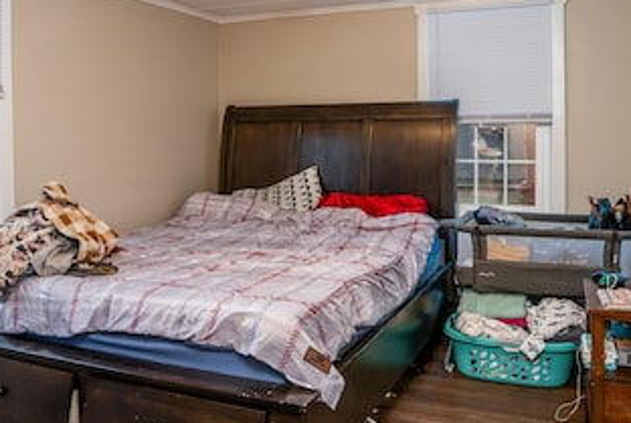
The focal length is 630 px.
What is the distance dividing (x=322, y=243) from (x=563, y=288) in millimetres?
1391

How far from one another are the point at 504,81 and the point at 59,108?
9.86 feet

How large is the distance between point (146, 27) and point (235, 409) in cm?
303

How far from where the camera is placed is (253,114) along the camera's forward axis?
496cm

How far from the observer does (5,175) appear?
11.0 ft

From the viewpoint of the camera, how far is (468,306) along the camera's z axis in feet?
12.9

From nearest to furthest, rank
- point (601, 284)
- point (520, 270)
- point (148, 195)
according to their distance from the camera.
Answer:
point (601, 284) < point (520, 270) < point (148, 195)

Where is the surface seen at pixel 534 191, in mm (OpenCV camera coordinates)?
(1555, -161, 4525)

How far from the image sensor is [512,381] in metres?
3.59

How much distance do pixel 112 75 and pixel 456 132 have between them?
7.79 feet

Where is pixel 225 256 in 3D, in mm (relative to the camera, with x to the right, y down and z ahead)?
(-475, 221, 3320)

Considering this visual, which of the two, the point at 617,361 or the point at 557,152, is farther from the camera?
the point at 557,152

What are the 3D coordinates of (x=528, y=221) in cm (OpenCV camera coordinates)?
(145, 5, 436)

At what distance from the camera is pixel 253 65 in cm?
511

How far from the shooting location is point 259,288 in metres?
2.60

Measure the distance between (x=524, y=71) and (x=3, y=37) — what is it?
11.1ft

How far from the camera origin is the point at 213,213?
14.8 ft

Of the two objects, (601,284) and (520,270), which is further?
(520,270)

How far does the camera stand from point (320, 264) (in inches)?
122

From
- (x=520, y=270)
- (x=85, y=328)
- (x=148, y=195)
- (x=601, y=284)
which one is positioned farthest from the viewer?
(x=148, y=195)

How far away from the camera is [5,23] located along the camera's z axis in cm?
331

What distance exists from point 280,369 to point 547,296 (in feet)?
7.10

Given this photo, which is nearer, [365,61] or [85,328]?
[85,328]
